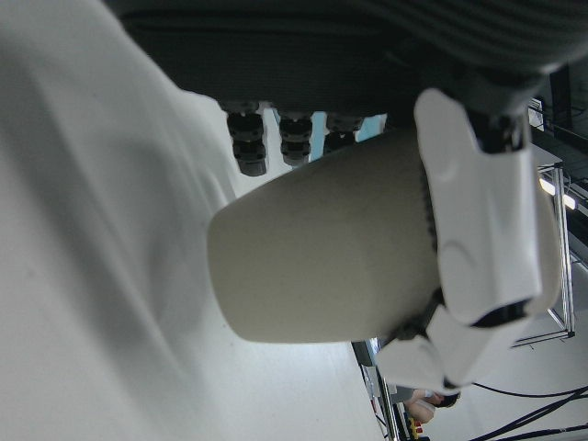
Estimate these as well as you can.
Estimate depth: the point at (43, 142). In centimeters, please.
12.1 cm
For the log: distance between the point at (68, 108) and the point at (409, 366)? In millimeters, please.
128 mm
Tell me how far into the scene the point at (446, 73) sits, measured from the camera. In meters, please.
0.073 m
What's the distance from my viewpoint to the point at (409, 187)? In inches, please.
4.3 in
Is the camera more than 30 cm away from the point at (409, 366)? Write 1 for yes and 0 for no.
0
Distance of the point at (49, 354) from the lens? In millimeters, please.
103 mm
